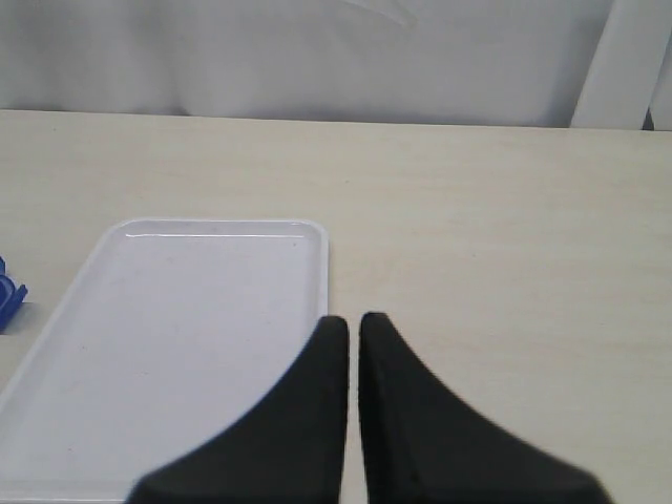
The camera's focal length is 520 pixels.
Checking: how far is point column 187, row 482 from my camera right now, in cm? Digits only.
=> 5.4
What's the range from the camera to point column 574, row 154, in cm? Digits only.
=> 62.7
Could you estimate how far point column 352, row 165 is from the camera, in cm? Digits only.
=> 59.7
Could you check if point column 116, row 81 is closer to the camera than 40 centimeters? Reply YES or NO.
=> NO
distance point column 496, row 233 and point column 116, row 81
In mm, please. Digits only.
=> 526
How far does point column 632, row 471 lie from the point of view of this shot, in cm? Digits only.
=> 30.0
